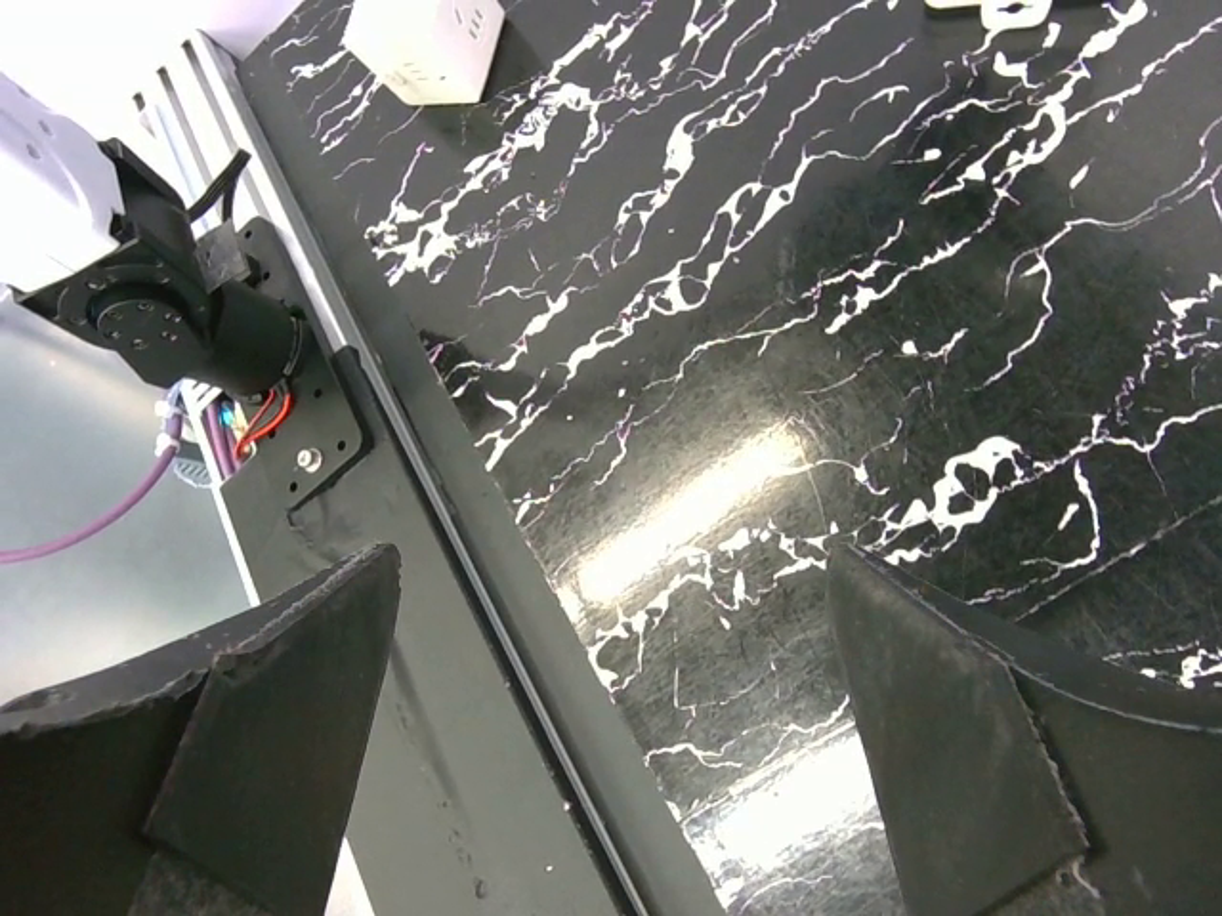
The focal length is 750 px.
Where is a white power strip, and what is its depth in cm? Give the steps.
Position in the image: (430, 48)
Edges: (352, 52), (493, 52)
Span in pixels = 493 − 352 = 141 px
Actual span ≈ 8.0 cm
Depth = focal length × actual span ÷ span in pixels = 750 × 8.0 ÷ 141 = 42.6 cm
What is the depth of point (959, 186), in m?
0.322
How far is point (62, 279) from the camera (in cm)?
32.1
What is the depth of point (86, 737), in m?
0.062
